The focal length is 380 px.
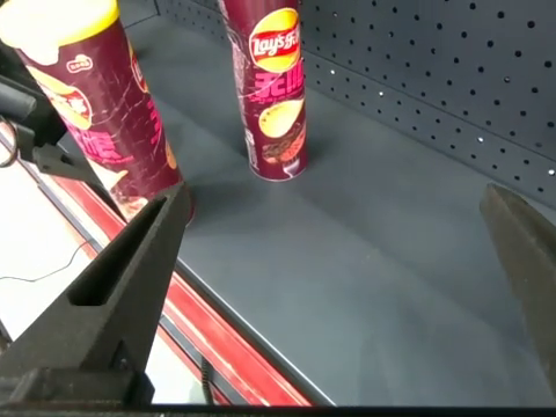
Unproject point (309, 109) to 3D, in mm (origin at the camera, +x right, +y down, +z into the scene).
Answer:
(40, -125, 480)

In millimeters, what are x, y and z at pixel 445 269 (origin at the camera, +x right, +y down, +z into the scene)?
(145, 53, 322)

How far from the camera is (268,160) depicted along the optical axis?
0.382 metres

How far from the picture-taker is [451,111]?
14.92 inches

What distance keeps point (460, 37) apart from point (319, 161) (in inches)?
7.05

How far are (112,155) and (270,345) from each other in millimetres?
182

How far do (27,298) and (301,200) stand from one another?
1.338 metres

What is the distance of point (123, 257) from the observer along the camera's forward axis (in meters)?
0.091

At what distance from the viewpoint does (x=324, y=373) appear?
0.274 meters

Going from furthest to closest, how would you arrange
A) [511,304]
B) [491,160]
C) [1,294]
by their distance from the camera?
[1,294]
[491,160]
[511,304]

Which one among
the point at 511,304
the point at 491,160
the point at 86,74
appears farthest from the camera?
the point at 491,160

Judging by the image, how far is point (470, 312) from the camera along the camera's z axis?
0.296 m

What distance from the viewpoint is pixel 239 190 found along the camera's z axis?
40.1 centimetres

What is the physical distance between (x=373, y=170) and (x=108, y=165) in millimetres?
255

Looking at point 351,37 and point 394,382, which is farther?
point 351,37

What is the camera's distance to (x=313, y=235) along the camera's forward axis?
355 mm

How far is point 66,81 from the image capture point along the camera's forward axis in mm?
234

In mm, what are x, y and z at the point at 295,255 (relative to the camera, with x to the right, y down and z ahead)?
(16, 42, 342)

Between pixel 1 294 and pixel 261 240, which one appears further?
pixel 1 294

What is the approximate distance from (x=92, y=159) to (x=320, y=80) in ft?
0.985

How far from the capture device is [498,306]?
297 mm

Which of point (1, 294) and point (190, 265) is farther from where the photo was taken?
point (1, 294)

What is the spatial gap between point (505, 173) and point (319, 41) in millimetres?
258
